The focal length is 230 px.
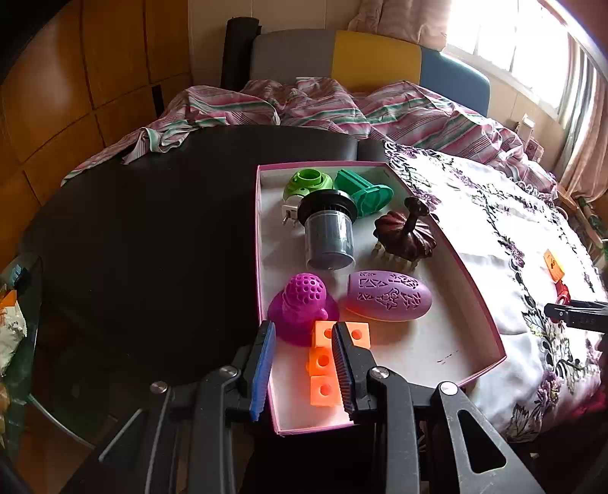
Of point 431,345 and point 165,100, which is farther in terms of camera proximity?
point 165,100

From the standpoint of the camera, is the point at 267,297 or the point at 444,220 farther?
the point at 444,220

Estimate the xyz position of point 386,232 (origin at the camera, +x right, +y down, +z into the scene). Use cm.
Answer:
(7.8, -3.1, 20.6)

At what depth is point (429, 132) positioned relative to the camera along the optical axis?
55.4 cm

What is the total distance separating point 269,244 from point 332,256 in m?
0.08

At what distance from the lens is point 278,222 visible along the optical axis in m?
0.26

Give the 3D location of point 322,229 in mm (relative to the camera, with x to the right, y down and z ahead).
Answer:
(17, -30, 190)

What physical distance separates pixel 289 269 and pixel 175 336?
4.80 inches

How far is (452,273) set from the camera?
201mm

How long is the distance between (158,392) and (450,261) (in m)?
0.25

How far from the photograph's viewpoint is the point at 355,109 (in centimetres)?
58.7

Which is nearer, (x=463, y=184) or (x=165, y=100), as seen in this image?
(x=463, y=184)

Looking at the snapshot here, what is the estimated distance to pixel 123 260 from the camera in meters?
0.23

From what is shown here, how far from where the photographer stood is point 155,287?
0.21 m

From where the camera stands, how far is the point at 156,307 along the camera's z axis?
0.19 meters

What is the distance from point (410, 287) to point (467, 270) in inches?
2.85

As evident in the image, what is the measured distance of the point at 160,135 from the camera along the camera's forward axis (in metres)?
0.43

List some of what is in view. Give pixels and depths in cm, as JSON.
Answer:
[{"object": "dark maroon brush", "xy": [405, 236], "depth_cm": 19.9}, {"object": "magenta perforated dome", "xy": [304, 301], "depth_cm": 15.1}, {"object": "pink-rimmed white box", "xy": [471, 289], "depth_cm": 17.5}, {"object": "black lid", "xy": [327, 201], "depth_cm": 20.1}, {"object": "purple egg", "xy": [388, 300], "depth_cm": 16.7}]
